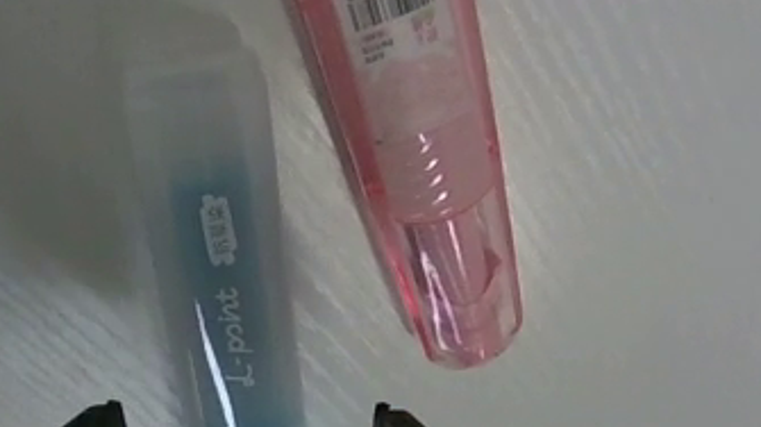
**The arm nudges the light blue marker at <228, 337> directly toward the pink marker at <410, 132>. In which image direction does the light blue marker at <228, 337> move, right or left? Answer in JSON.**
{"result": "right"}

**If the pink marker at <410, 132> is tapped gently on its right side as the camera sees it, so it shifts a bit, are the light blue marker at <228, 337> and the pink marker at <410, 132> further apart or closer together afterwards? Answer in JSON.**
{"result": "closer together"}

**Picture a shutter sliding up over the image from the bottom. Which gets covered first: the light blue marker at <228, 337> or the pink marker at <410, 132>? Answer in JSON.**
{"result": "the light blue marker"}

